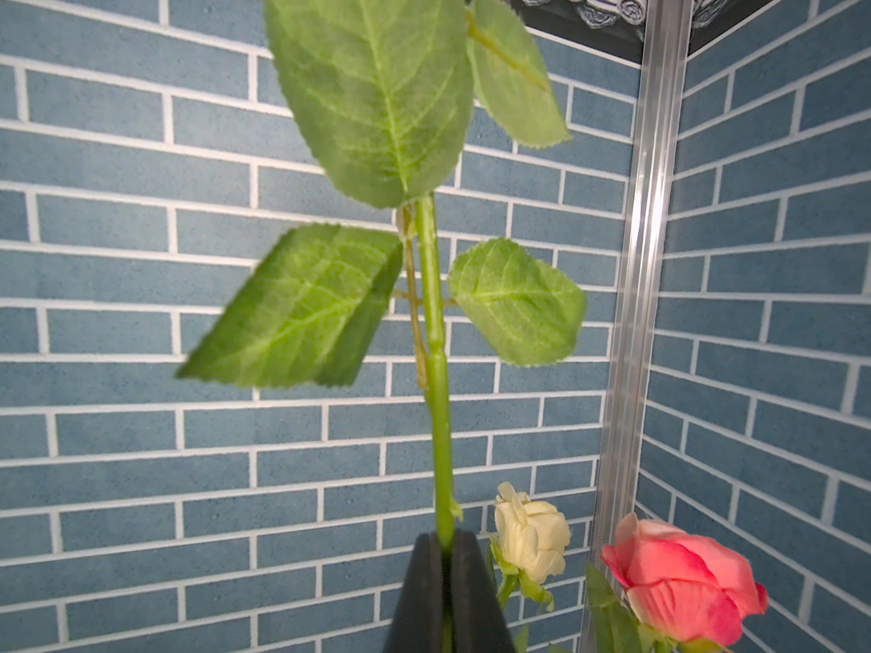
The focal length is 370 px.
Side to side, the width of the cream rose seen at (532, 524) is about 0.056 metres.
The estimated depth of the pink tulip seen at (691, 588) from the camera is 0.190 metres.
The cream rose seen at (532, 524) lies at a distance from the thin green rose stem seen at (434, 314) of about 0.251 metres.
